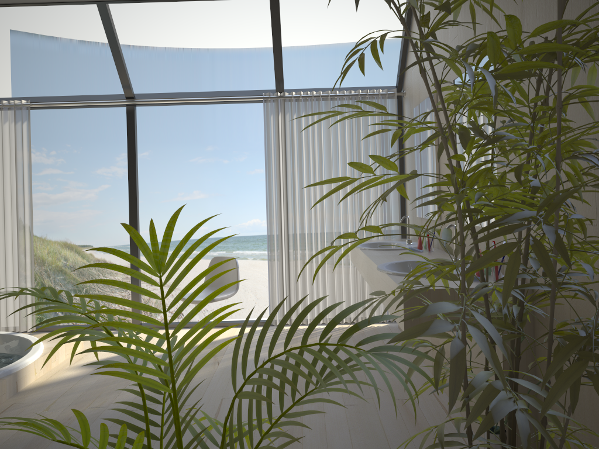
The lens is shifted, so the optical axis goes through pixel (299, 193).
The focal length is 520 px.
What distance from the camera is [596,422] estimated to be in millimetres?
1674

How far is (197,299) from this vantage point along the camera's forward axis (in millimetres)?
4092

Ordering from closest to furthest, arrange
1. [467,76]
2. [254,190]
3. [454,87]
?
1. [454,87]
2. [467,76]
3. [254,190]

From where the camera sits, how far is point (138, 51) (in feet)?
47.6

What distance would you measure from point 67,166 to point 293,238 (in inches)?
428

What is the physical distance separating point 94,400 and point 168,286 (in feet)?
39.2

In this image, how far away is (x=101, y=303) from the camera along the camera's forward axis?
45.9 feet

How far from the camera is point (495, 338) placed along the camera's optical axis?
77 cm

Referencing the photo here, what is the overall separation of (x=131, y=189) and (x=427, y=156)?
8.74 feet

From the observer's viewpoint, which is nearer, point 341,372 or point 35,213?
point 341,372

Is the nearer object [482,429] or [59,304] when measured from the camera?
[482,429]

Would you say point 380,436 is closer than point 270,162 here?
Yes

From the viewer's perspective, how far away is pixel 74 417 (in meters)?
2.82

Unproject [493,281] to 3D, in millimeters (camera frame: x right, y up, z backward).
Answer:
(845, -383, -2248)

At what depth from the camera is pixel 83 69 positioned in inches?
547

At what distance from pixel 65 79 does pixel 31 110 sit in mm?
1199

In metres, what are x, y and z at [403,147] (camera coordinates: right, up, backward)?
(0.95, 0.43, -4.74)

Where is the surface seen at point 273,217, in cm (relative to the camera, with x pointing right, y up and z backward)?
(-23, -22, -459)

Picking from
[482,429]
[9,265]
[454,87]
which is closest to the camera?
[482,429]

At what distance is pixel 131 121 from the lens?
4.74 metres

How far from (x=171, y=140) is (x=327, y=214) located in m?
11.0

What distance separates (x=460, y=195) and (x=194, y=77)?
14.8 meters

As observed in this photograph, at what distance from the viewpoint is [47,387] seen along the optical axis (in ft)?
10.8
